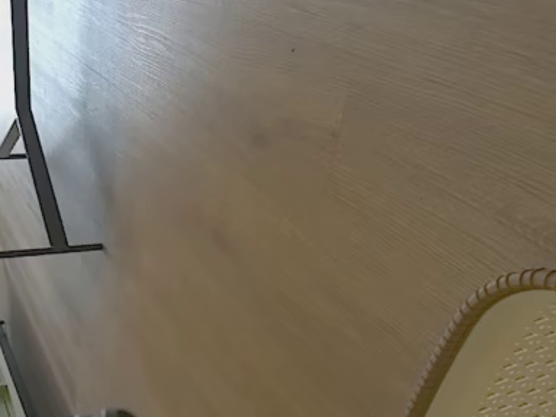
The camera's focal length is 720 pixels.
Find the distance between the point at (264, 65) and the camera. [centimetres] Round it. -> 94
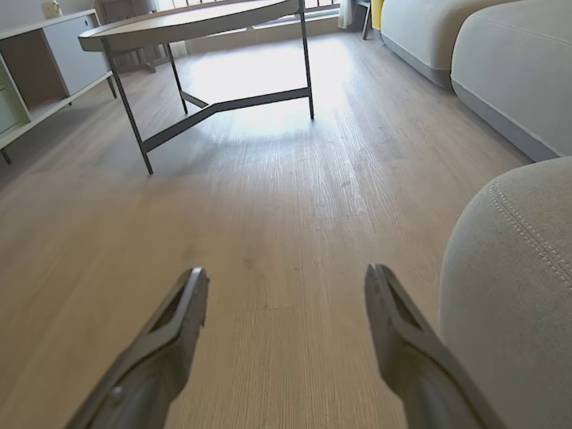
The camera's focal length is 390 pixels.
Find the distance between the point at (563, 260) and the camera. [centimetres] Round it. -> 30
